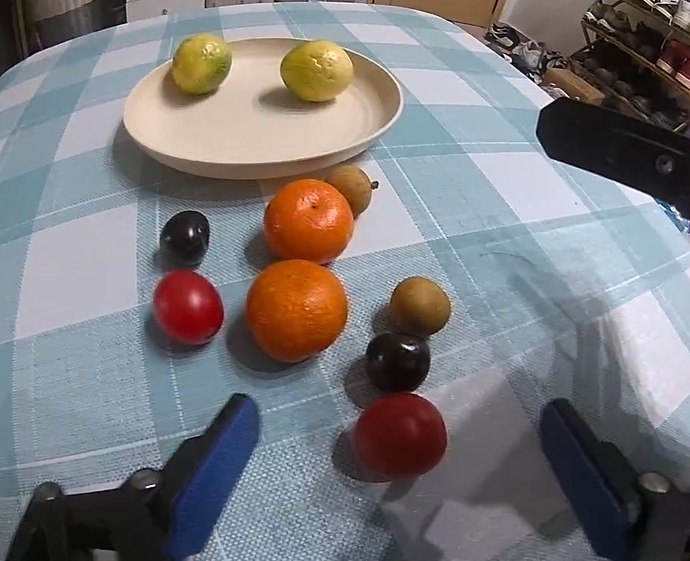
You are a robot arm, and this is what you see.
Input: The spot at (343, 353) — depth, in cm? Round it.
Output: I'd say 18 cm.
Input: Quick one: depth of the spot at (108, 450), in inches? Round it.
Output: The camera is 6 in from the spot at (108, 450).
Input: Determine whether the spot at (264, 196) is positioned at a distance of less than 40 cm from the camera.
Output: yep
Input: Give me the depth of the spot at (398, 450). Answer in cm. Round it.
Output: I'd say 13 cm.
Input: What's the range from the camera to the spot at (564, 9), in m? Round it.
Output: It's about 1.76 m away.
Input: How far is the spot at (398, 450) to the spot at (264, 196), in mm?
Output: My estimate is 174 mm.
